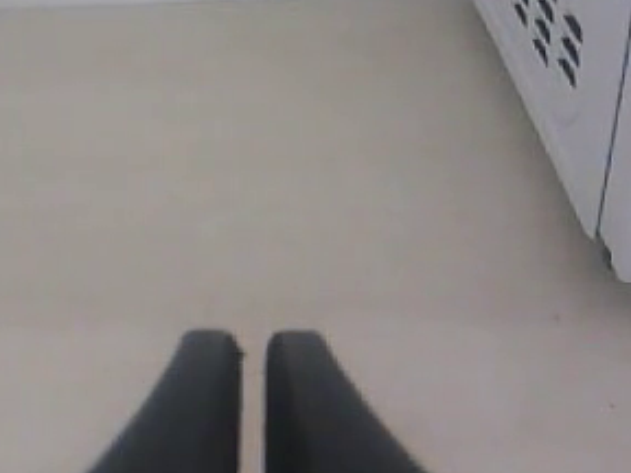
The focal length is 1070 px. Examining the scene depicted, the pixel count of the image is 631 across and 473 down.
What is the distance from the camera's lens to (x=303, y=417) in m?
0.093

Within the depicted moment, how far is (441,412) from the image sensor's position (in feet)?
1.209

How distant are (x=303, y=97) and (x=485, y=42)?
0.373 feet

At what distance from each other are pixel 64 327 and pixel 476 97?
0.808ft

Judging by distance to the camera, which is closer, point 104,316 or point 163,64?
point 104,316

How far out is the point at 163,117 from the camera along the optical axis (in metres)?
0.545

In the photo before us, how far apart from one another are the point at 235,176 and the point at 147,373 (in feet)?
0.440

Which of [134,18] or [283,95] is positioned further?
[134,18]

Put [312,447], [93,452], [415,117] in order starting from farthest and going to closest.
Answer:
[415,117] > [93,452] > [312,447]

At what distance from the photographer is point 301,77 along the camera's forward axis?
1.879 ft

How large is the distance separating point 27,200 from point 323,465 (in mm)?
423

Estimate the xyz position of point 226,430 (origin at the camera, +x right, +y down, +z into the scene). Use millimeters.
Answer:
(-8, 16, 92)

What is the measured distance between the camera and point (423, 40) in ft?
1.982

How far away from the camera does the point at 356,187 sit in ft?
1.584

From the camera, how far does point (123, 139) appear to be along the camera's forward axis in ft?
1.732

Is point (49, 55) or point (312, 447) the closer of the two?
point (312, 447)

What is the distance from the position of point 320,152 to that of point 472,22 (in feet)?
0.539

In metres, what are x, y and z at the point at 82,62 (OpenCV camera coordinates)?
(-0.133, -0.099, 0.602)

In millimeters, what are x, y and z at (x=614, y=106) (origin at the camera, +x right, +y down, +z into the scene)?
(101, -45, 371)

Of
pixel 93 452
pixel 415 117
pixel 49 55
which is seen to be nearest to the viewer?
pixel 93 452

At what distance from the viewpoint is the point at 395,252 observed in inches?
17.40

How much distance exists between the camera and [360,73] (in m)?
0.575

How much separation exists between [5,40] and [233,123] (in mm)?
181
